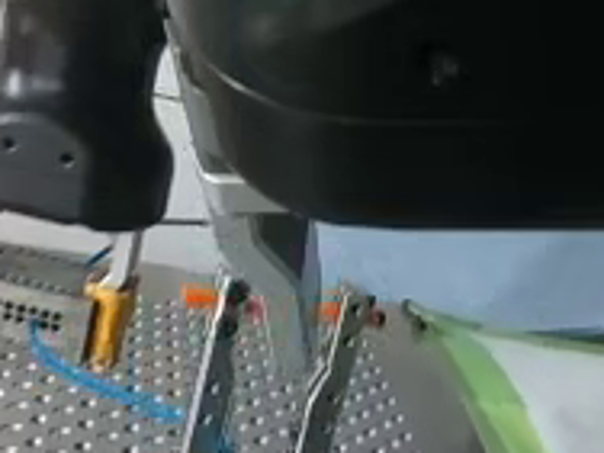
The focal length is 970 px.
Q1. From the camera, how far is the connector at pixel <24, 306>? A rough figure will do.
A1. About 14 inches

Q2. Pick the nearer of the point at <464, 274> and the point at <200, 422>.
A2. The point at <200, 422>

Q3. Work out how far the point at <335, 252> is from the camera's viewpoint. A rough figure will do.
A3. About 31 inches

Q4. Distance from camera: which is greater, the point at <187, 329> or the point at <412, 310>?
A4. The point at <412, 310>

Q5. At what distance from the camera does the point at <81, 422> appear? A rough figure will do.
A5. About 18 inches

